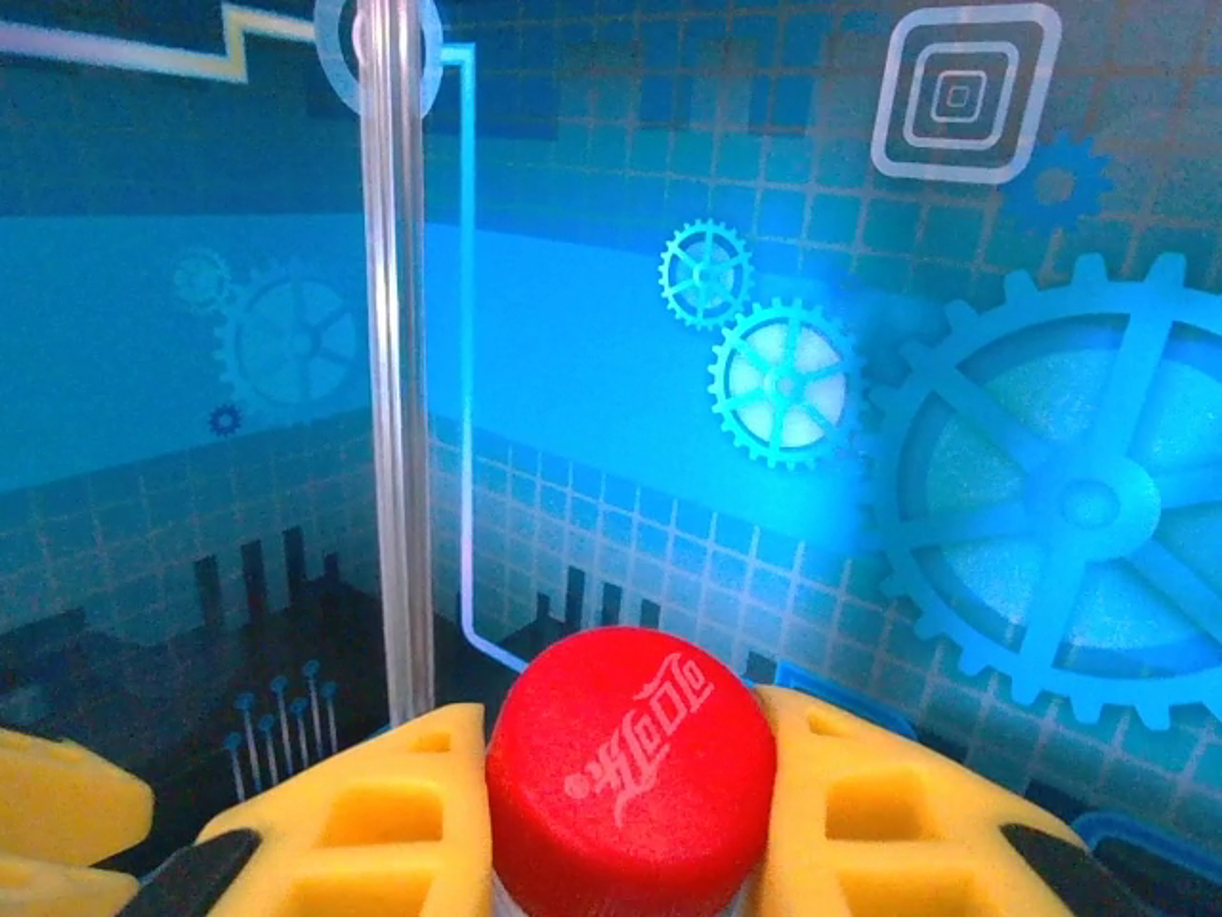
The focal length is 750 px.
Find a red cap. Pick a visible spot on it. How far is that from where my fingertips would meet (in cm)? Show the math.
Where the fingertips would meet: pixel (624, 744), depth ≈ 9.3 cm
Red cap: pixel (631, 747), depth ≈ 7.6 cm
Ahead = object depth − fingertip depth = 7.6 − 9.3 = -1.7 cm
Right of the fingertips ≈ 0.0 cm
Down from the fingertips ≈ -0.6 cm
Total distance = √(ahead² + right² + down²) = √((-1.7)² + 0.0² + (-0.6)²) = 1.8 cm
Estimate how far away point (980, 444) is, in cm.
47.2
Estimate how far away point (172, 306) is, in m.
0.593
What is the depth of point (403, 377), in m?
0.762
